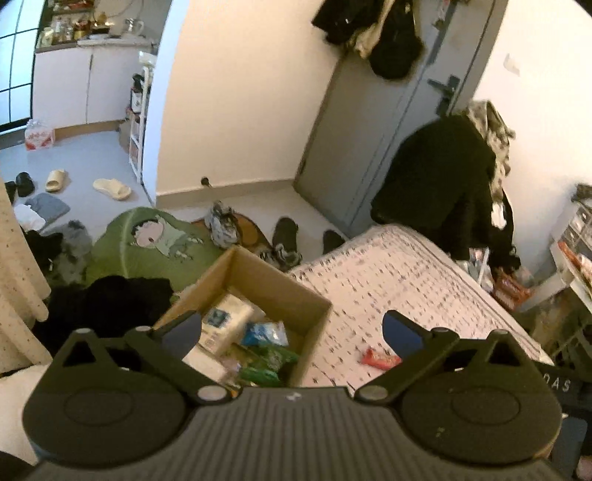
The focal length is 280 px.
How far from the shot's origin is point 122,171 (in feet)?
4.281

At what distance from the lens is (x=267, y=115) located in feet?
4.185

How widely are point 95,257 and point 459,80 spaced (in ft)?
5.428

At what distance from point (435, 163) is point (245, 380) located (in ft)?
2.284

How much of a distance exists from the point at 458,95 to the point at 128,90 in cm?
217.3

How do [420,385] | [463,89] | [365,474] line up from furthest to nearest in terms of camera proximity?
[463,89]
[420,385]
[365,474]

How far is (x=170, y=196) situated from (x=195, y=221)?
0.182m

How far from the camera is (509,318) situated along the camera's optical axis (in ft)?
1.830

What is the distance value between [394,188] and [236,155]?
0.857 meters

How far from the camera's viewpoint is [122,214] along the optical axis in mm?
1066

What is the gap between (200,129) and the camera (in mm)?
1096

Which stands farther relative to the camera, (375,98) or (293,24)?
(375,98)

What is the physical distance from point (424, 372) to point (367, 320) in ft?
1.346

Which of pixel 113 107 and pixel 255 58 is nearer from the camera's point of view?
pixel 255 58

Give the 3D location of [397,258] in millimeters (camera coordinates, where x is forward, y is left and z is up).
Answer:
(611, -241, -28)

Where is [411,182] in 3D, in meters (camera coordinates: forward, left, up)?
(0.721, -0.335, 0.182)

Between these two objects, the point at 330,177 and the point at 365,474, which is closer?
the point at 365,474

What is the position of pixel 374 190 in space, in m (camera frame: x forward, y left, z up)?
(1.354, -0.417, 0.288)

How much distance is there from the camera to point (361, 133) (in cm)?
132.7

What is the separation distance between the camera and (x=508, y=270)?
692 mm

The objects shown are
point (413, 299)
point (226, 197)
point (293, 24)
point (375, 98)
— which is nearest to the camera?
point (413, 299)

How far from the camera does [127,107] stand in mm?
1596

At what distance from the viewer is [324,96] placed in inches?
55.50
